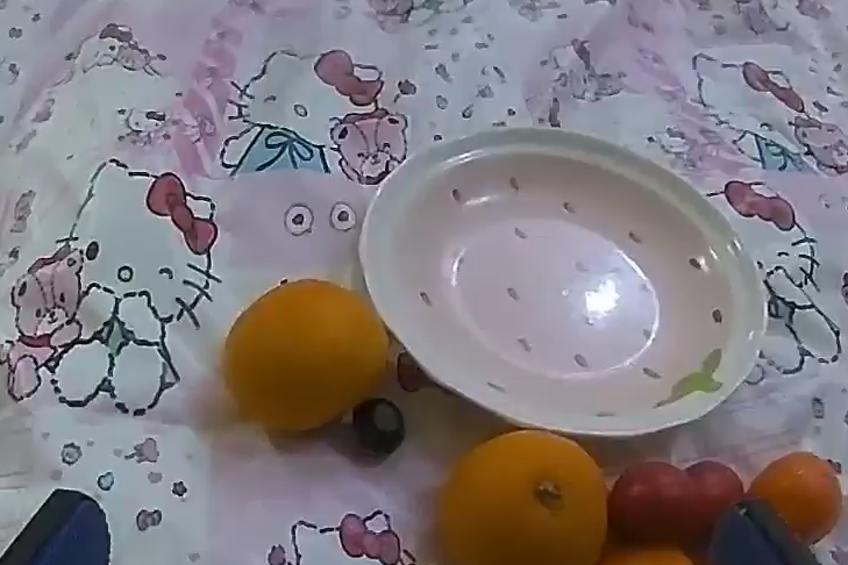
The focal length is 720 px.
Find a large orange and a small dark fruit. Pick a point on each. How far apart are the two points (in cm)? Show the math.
Large orange: pixel (306, 352), depth ≈ 25.8 cm
Small dark fruit: pixel (378, 422), depth ≈ 27.4 cm
Difference across the image ≈ 3.8 cm
Depth difference = 27.4 - 25.8 = 1.6 cm
Distance = √(difference across the image² + depth difference²) = √(3.8² + 1.6²) = 4.1 cm
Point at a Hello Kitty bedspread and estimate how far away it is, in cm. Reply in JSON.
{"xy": [520, 13], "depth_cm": 51.1}
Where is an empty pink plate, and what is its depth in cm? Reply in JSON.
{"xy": [561, 280], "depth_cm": 35.7}
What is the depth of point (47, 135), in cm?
36.6
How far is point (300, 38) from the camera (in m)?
0.467
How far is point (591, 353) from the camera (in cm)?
32.6
